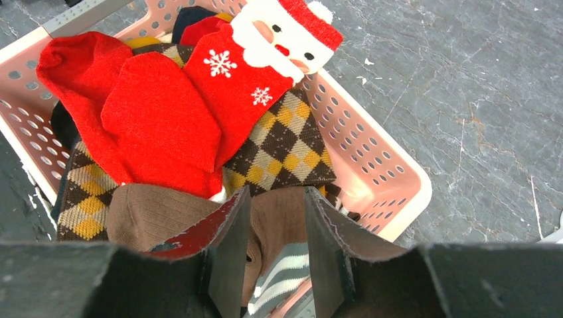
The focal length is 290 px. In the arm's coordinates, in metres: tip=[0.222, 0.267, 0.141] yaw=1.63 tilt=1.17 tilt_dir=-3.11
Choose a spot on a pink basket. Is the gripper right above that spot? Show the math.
Pink basket: pixel (384, 181)
Going straight down, the gripper lands at: (274, 203)
Offset right in the picture ≈ 0.098 m
Offset up in the picture ≈ 0.026 m
Picture right, in the arm's axes = (cos(yaw), sin(yaw)) = (cos(1.63), sin(1.63)) = (-0.059, 0.998)
Picture up, in the arm's axes = (-sin(yaw), cos(yaw)) = (-0.998, -0.059)
Move = offset right × picture right + offset up × picture up = 0.098 × (-0.059, 0.998) + 0.026 × (-0.998, -0.059) = (-0.032, 0.096) m
Goal = tip + move = (0.222, 0.267) + (-0.032, 0.096) = (0.190, 0.363) m
Length of the move = √((-0.032)² + 0.096²) = 0.101 m
Lined up (within 0.02 m)? 0.101 ≥ 0.02, so no
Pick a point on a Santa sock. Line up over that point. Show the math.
Santa sock: pixel (83, 59)
Going straight down, the gripper lands at: (274, 203)
Offset right in the picture ≈ -0.160 m
Offset up in the picture ≈ 0.122 m
Picture right, in the arm's axes = (cos(yaw), sin(yaw)) = (cos(1.63), sin(1.63)) = (-0.059, 0.998)
Picture up, in the arm's axes = (-sin(yaw), cos(yaw)) = (-0.998, -0.059)
Move = offset right × picture right + offset up × picture up = -0.160 × (-0.059, 0.998) + 0.122 × (-0.998, -0.059) = (-0.112, -0.167) m
Goal = tip + move = (0.222, 0.267) + (-0.112, -0.167) = (0.110, 0.100) m
Length of the move = √((-0.112)² + (-0.167)²) = 0.201 m
Already lined up (within 0.02 m)? 0.201 ≥ 0.02, so no
